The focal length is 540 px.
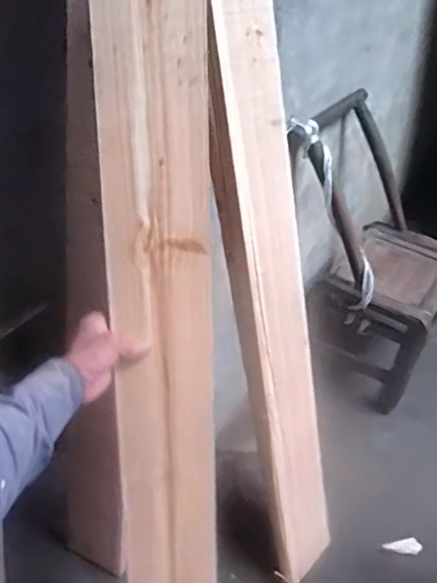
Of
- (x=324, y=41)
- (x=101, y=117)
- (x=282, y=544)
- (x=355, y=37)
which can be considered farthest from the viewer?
(x=355, y=37)

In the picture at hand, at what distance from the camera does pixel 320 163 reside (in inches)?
45.32

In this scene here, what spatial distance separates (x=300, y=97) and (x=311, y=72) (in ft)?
0.23

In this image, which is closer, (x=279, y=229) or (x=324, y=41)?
(x=279, y=229)

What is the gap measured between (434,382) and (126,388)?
1095 mm

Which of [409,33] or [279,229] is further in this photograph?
[409,33]

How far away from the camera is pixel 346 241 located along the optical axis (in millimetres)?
1214

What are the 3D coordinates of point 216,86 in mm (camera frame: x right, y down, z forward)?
(-3, -258, 674)

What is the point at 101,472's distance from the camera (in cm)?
103.4

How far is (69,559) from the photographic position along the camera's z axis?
101.5 cm

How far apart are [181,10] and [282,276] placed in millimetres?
402

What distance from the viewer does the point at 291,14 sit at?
1024mm

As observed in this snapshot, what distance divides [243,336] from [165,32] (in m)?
0.44

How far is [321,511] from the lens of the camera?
1.02 m

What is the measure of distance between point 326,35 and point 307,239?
0.47 m

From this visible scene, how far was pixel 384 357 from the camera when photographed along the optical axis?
1438 millimetres

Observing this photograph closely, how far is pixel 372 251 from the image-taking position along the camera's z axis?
4.550 feet

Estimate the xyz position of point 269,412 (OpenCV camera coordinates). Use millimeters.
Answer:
(77, 189, 849)

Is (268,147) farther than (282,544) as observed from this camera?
No

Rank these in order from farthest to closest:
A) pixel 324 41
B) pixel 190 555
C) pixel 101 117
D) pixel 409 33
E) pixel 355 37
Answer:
pixel 409 33, pixel 355 37, pixel 324 41, pixel 190 555, pixel 101 117

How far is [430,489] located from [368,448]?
0.15 meters

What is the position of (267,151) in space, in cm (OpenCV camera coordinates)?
(6.7, -19.5, 75.8)

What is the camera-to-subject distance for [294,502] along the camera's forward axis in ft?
3.15
